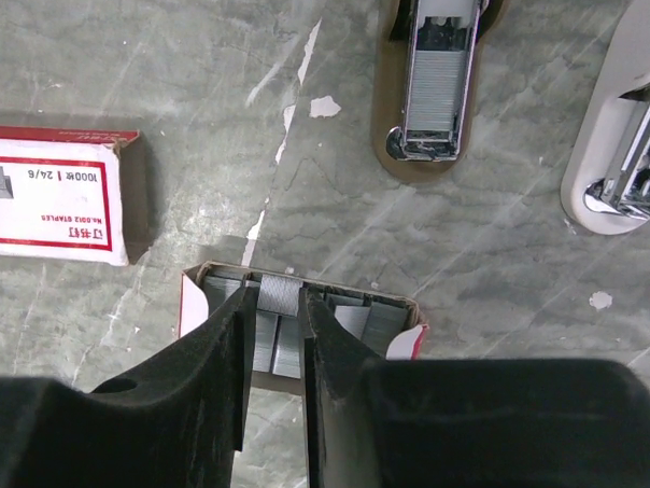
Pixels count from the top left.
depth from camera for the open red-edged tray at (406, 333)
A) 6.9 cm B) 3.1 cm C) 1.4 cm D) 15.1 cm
D
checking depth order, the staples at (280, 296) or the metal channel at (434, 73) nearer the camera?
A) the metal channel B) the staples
A
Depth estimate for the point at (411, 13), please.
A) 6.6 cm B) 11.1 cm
B
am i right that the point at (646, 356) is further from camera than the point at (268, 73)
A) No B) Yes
B
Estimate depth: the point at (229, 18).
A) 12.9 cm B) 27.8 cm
A
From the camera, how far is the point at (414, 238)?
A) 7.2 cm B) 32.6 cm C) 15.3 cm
C
